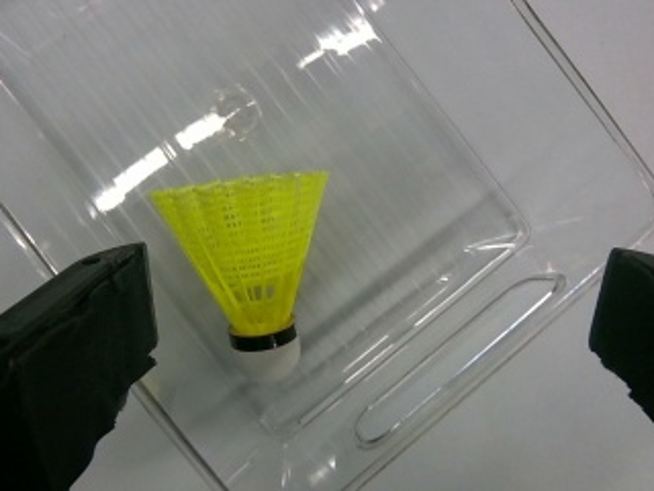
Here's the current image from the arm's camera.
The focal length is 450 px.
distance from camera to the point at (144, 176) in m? 0.195
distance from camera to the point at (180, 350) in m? 0.193
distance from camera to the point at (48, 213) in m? 0.190
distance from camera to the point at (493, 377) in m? 0.206
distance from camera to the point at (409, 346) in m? 0.203
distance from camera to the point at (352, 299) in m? 0.201
